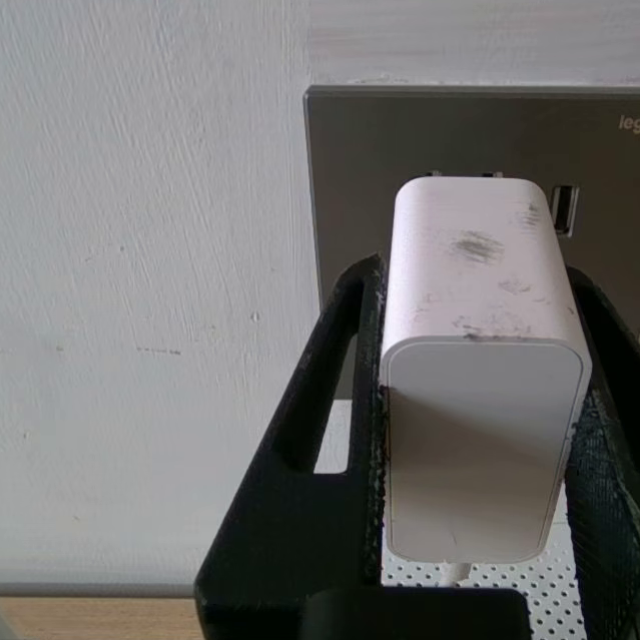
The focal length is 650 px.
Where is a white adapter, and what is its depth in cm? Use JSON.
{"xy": [479, 360], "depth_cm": 8.7}
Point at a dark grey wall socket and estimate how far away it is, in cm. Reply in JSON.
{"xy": [389, 148], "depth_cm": 14.4}
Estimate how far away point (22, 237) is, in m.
0.165
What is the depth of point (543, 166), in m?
0.147
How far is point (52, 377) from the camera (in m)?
0.191
